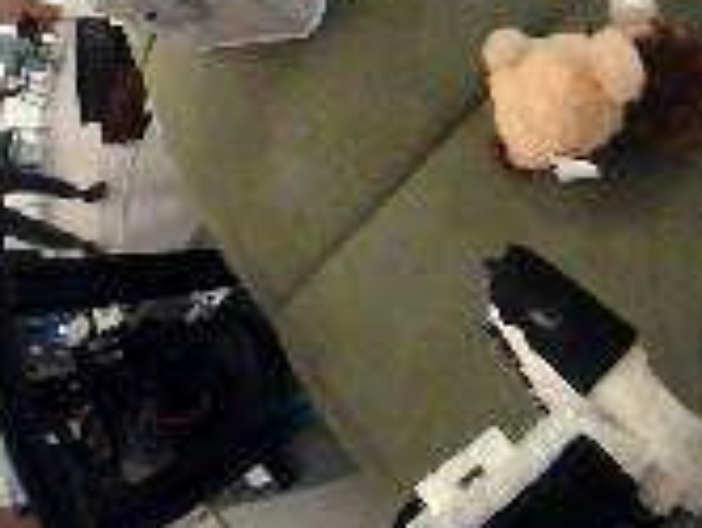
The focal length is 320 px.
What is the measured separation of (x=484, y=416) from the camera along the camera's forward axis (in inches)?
9.26

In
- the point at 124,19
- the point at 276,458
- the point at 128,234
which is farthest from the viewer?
the point at 128,234

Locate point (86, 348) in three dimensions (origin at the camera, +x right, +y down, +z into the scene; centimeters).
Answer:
(-44.8, 15.5, 44.2)

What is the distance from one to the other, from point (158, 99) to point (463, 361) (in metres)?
0.574

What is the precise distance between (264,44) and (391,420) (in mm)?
416

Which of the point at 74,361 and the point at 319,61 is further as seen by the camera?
the point at 74,361

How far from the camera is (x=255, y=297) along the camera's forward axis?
14.57 inches

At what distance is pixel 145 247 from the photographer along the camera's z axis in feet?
4.647

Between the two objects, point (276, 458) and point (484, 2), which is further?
point (276, 458)

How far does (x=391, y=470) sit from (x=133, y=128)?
4.524ft

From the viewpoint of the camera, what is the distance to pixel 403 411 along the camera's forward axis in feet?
0.897

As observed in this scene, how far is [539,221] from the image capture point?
0.661 ft

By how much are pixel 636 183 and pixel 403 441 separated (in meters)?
0.282

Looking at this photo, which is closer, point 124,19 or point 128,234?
point 124,19

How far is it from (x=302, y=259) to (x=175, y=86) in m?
0.359

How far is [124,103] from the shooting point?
935mm

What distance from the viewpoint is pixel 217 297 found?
0.535m

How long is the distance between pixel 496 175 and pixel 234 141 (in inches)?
11.28

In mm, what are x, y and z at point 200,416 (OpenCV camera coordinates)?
(-273, 285, 531)

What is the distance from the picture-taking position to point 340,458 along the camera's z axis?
462 mm

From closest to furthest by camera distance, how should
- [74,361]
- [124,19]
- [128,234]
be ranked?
[124,19]
[74,361]
[128,234]

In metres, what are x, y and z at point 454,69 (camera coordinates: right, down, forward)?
(0.081, -0.150, 0.215)

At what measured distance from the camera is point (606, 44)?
9.2cm
